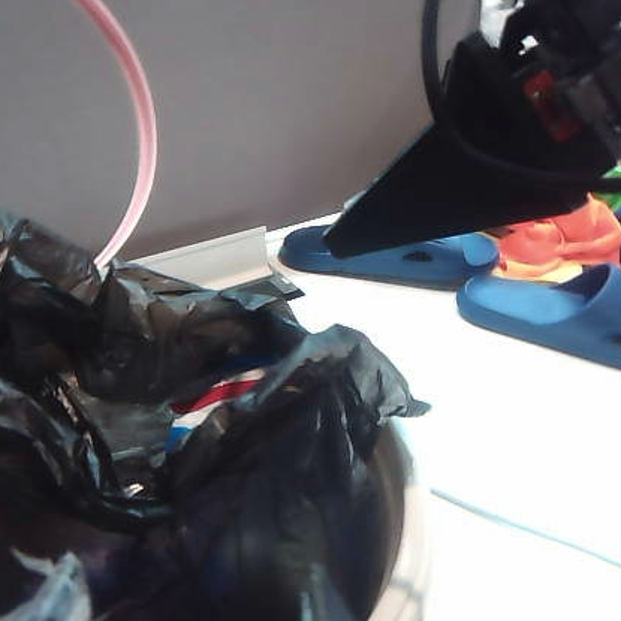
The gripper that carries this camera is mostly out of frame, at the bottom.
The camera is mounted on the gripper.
**Question:** How far ahead of your fingertips is the crinkled black garbage bag at x=12, y=448, counting only the way the gripper faces? I need it in cm. Digits only.
**Answer:** 8.3

**Question:** I need to center on the crinkled black garbage bag at x=12, y=448. Shift left or right?
**Answer:** left

